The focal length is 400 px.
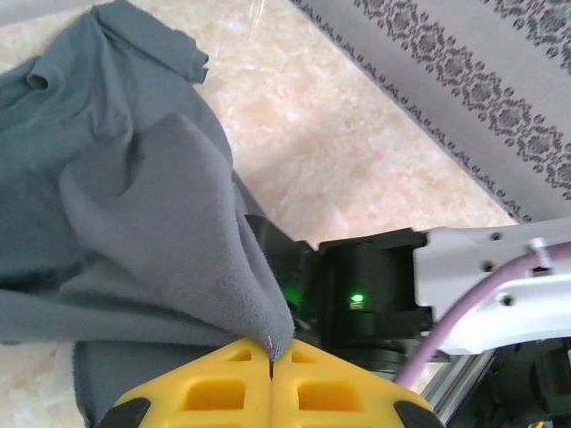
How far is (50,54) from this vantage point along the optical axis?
0.473 metres

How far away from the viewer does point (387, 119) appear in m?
0.649

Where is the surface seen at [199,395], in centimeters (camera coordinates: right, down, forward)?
(-1.6, 3.4, 7.2)

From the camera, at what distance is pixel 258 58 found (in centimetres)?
62.8

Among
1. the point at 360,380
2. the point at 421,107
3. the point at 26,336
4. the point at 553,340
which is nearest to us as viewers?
the point at 360,380

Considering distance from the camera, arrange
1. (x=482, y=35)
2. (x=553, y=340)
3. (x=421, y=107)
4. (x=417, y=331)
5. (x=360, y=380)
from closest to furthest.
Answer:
(x=360, y=380) → (x=417, y=331) → (x=553, y=340) → (x=482, y=35) → (x=421, y=107)

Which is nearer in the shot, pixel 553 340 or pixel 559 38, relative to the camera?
pixel 553 340

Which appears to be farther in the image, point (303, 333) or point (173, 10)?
point (173, 10)

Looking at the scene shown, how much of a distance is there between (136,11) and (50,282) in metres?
0.399

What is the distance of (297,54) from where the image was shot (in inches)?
26.00

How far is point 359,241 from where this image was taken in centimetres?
25.7

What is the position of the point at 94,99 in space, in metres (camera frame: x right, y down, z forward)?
(-0.235, -0.141, 0.472)

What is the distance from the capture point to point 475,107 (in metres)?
0.652

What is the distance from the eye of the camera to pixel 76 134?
437mm

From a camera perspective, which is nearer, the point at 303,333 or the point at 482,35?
the point at 303,333

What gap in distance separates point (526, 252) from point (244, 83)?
48.9 centimetres

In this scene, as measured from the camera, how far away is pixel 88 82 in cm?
48.3

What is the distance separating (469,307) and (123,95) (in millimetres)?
458

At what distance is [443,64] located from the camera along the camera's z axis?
654mm

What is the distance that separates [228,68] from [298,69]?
0.118 metres

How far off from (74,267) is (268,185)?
0.832 ft

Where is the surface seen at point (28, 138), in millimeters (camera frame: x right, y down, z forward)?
(-283, -83, 418)

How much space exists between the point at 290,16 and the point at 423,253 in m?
0.613
